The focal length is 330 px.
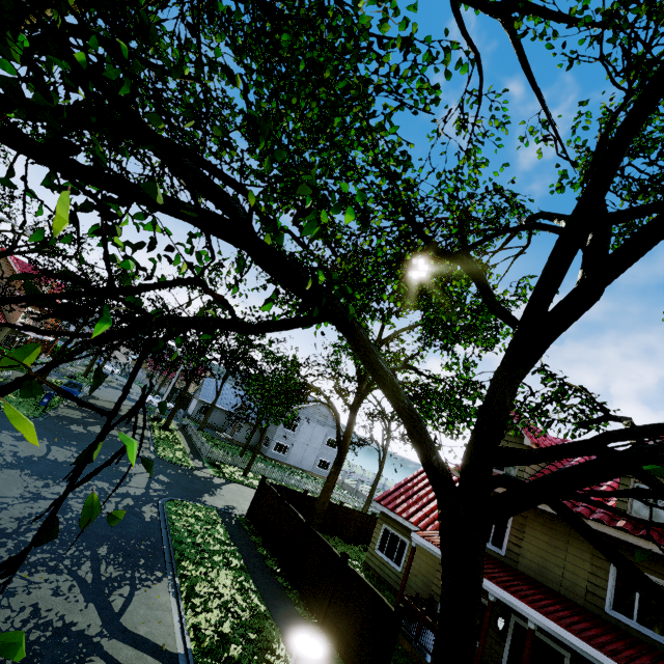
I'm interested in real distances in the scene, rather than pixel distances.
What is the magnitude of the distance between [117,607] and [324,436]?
126 feet

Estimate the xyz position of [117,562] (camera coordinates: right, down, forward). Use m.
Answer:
(-6.41, 6.91, 9.94)

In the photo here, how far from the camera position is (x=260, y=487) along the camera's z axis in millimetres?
18500

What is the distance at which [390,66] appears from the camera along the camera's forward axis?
23.0 feet

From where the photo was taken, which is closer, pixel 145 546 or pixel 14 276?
pixel 14 276

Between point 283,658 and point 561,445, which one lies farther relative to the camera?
point 283,658

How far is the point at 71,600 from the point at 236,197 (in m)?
10.3

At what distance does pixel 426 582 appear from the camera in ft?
48.0

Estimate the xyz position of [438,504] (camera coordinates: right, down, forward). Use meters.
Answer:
(1.44, 2.34, 4.50)

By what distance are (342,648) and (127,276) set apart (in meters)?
12.1

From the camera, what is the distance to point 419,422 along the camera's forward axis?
420cm

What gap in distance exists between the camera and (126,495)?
48.4ft

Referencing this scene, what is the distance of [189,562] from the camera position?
11.5 meters

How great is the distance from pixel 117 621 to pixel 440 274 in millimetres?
11737

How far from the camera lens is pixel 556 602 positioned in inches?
382

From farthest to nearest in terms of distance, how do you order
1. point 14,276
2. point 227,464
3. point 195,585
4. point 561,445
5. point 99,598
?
point 227,464 > point 195,585 > point 99,598 > point 561,445 > point 14,276

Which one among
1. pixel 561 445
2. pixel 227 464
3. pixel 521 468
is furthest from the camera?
pixel 227 464

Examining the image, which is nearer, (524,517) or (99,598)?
(99,598)

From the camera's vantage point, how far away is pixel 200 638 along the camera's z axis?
8391 mm

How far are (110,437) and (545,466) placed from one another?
1012 inches

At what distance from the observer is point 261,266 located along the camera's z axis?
322cm

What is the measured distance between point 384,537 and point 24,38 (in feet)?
67.7

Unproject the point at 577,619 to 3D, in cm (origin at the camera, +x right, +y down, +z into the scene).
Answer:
(665, 780, 899)
